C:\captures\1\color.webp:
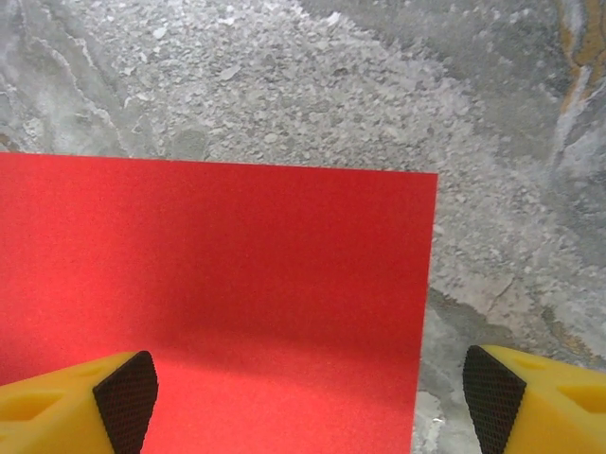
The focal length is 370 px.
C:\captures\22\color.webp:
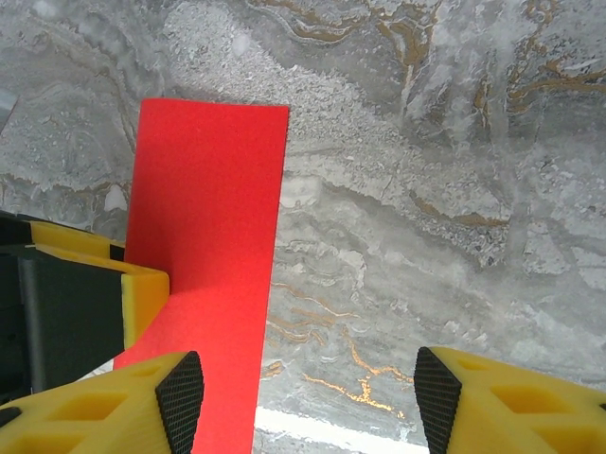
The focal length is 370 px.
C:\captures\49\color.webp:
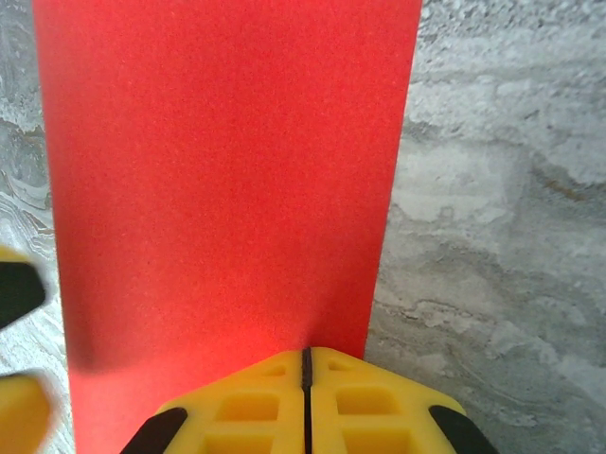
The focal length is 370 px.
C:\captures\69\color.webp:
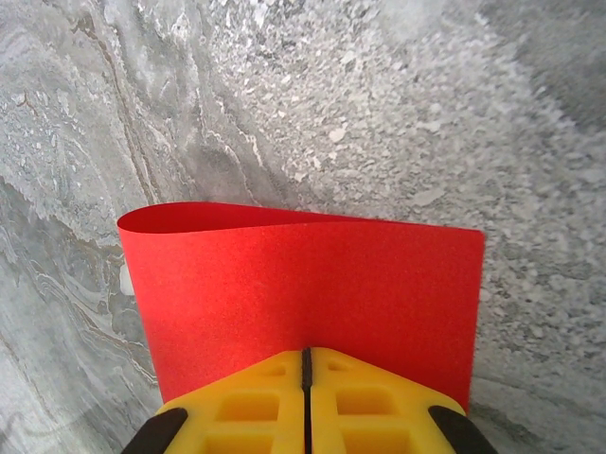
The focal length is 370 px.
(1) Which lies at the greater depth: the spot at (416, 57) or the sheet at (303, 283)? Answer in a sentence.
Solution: Of the spot at (416, 57) and the sheet at (303, 283), the more remote from the camera is the sheet at (303, 283).
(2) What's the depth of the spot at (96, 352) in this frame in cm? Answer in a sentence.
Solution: The estimated depth of the spot at (96, 352) from the camera is 17.3 centimeters.
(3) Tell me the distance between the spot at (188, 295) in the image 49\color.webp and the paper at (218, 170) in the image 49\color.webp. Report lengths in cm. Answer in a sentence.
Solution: A straight line from the spot at (188, 295) in the image 49\color.webp to the paper at (218, 170) in the image 49\color.webp would be 4.1 centimeters long.
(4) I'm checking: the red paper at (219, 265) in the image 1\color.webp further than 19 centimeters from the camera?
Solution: no
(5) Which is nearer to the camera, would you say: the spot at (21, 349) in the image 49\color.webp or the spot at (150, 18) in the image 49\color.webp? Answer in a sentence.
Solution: From the camera's viewpoint, the closer of the spot at (21, 349) in the image 49\color.webp and the spot at (150, 18) in the image 49\color.webp is the spot at (150, 18) in the image 49\color.webp.
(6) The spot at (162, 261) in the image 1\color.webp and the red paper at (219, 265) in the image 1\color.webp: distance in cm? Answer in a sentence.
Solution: A straight line from the spot at (162, 261) in the image 1\color.webp to the red paper at (219, 265) in the image 1\color.webp would be 1.7 centimeters long.
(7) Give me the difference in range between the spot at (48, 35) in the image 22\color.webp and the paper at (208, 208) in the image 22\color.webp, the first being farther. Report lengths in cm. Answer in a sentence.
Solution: The front-to-back separation from the paper at (208, 208) in the image 22\color.webp back to the spot at (48, 35) in the image 22\color.webp is 8.3 centimeters.
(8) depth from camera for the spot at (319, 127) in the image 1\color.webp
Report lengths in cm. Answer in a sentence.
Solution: The range from the camera to the spot at (319, 127) in the image 1\color.webp is 9.5 centimeters.
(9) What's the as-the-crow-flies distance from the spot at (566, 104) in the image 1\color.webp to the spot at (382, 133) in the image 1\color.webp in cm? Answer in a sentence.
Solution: Taking depth into account, the spot at (566, 104) in the image 1\color.webp and the spot at (382, 133) in the image 1\color.webp are 4.2 centimeters apart.
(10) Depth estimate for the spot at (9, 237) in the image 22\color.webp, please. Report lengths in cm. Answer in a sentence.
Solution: Relative to the camera, the spot at (9, 237) in the image 22\color.webp sits at a depth of 18.2 centimeters.
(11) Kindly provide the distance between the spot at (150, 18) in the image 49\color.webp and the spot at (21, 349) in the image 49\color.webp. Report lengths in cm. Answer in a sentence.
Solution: From the spot at (150, 18) in the image 49\color.webp to the spot at (21, 349) in the image 49\color.webp it is 20.0 centimeters.
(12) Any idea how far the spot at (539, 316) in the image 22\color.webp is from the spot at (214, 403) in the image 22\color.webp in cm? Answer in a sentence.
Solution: The spot at (539, 316) in the image 22\color.webp and the spot at (214, 403) in the image 22\color.webp are 16.0 centimeters apart.
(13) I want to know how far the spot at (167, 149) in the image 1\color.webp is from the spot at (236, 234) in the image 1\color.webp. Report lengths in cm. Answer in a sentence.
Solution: As the crow flies, the spot at (167, 149) in the image 1\color.webp to the spot at (236, 234) in the image 1\color.webp is 3.1 centimeters.
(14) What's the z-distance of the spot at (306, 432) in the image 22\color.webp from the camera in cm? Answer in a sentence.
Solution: The distance from the camera to the spot at (306, 432) in the image 22\color.webp is 17.6 centimeters.
